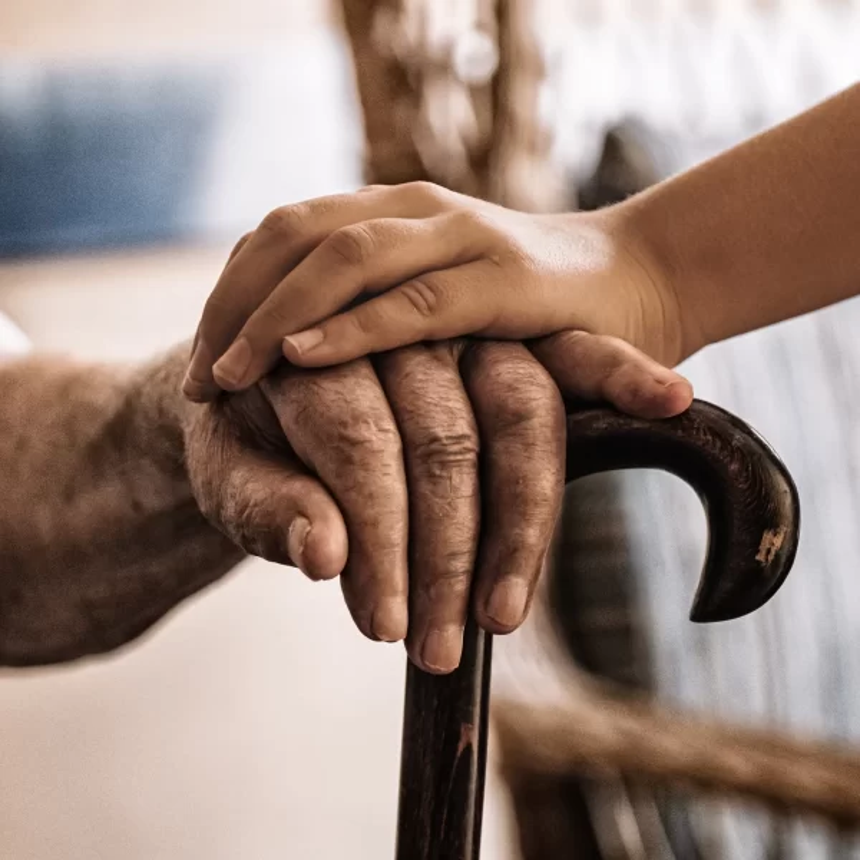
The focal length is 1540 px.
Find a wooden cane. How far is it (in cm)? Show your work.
Location: (720, 594)
Edges: (397, 856), (758, 439)
Size in the image = √((758 − 397)² + (856 − 439)²) = 552 px
Actual size ≈ 13.0 cm
Depth = focal length × actual size / size in the image = 1540 × 13.0 / 552 = 36.3 cm
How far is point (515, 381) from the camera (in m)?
0.385
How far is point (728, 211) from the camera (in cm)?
46.5
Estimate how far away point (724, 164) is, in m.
0.472
